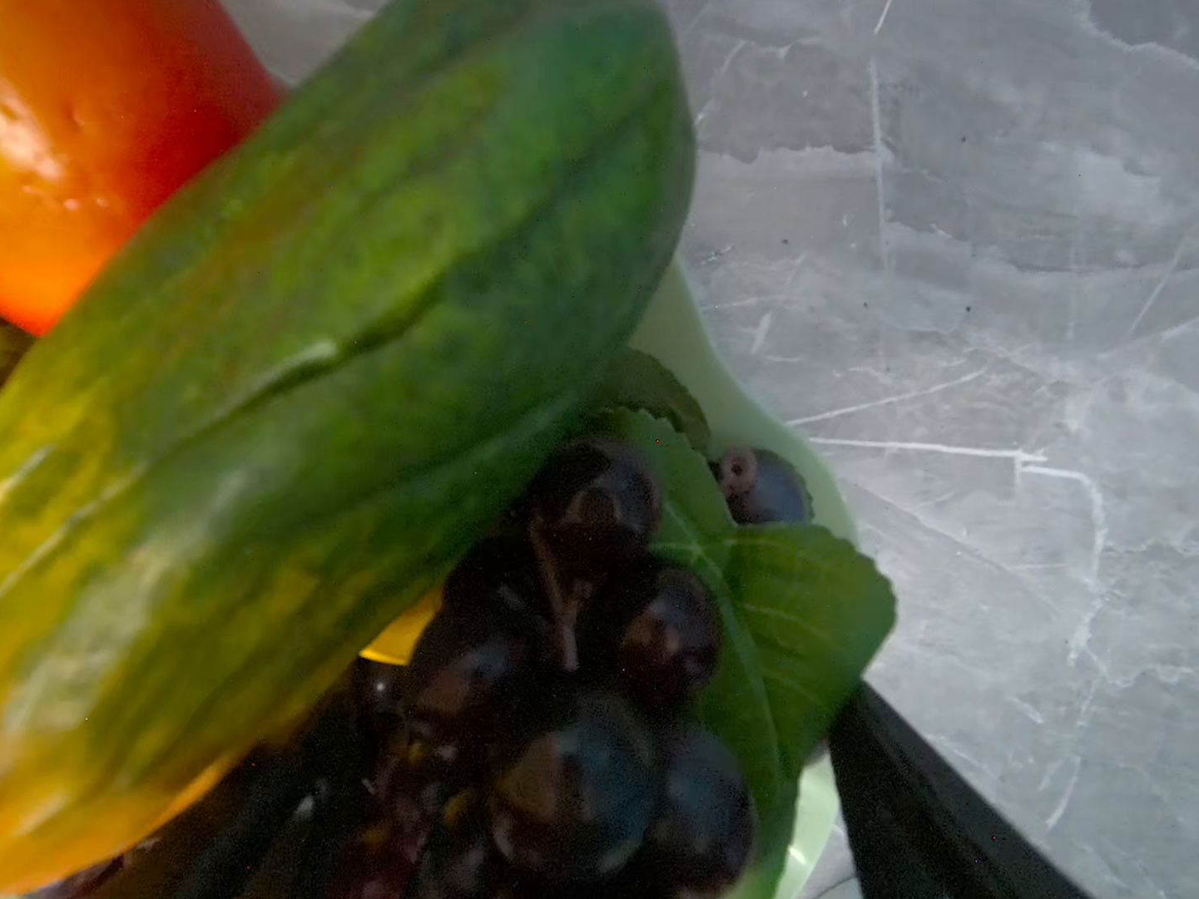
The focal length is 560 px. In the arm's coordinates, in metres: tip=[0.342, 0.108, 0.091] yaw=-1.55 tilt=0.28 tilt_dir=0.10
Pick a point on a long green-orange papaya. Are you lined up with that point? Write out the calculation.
Long green-orange papaya: at (309, 382)
Spot straight below the gripper: (596, 514)
Error right in the image ~ -0.025 m
Error up in the image ~ 0.059 m
Image right, in the arm's axes = (cos(yaw), sin(yaw)) = (cos(-1.55), sin(-1.55)) = (0.021, -1.000)
Image up, in the arm's axes = (-sin(yaw), cos(yaw)) = (1.000, 0.021)
Move = error right * image right + error up * image up = -0.025 * (0.021, -1.000) + 0.059 * (1.000, 0.021) = (0.058, 0.026) m
New position = tip + move = (0.342, 0.108) + (0.058, 0.026) = (0.400, 0.134) m
Distance to move = sqrt(0.058**2 + 0.026**2) = 0.064 m
Lined up (within 0.02 m)? 0.064 >= 0.02, so no
